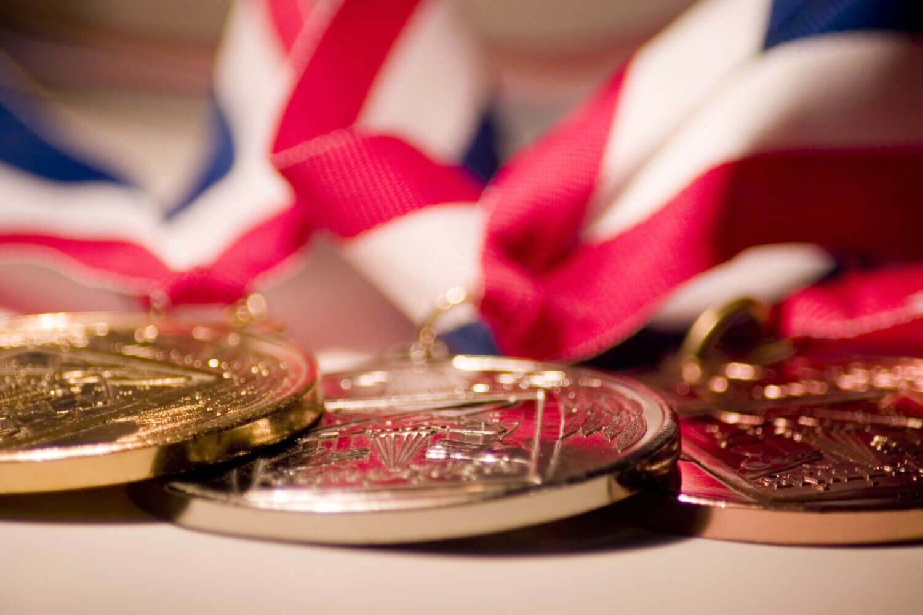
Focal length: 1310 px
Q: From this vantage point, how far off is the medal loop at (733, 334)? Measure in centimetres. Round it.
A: It's about 16 centimetres away.
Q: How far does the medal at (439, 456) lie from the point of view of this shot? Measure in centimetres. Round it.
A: It's 12 centimetres away.
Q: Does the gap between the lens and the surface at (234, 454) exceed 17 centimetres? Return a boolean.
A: False
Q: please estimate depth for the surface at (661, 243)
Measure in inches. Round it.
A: 6 inches or so.
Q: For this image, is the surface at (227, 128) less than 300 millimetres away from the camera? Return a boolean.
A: True
